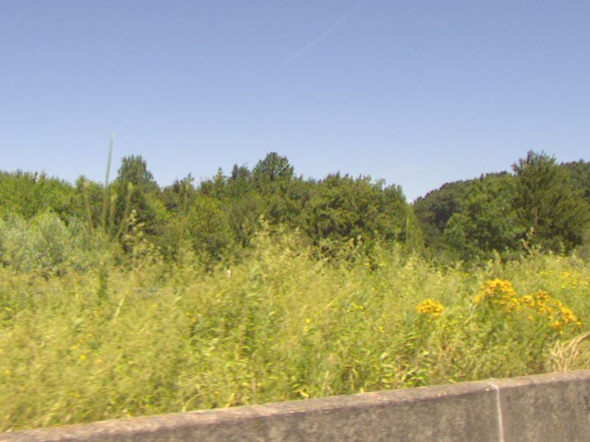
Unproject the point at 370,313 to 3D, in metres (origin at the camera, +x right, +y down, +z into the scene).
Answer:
(0.37, 0.47, 4.17)

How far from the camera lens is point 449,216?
240 feet

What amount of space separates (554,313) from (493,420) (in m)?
1.13

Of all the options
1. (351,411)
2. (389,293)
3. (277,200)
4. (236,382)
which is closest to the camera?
(351,411)

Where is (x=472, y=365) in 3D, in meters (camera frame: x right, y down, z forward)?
(1.02, 0.83, 4.85)

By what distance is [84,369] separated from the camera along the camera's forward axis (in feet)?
9.41

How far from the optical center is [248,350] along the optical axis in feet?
12.8

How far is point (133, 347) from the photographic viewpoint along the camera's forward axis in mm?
3206

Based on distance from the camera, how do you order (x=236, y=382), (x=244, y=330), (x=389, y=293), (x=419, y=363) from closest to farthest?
(x=236, y=382), (x=244, y=330), (x=419, y=363), (x=389, y=293)

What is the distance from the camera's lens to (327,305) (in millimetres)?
4652

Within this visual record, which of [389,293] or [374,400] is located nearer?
[374,400]

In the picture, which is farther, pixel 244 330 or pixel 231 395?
pixel 244 330

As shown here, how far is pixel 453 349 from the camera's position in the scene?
4.71 meters

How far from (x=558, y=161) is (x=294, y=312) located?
244 feet

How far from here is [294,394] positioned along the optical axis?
3836 millimetres

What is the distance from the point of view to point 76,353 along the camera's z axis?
317 centimetres

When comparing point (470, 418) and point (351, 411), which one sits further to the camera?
point (470, 418)

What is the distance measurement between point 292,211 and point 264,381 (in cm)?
5273

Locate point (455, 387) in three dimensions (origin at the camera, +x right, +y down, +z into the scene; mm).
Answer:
(716, 742, 3767)

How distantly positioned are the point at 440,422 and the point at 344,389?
531 mm

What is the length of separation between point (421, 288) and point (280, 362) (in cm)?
231

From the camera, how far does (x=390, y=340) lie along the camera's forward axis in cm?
438

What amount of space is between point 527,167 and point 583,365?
2879 inches
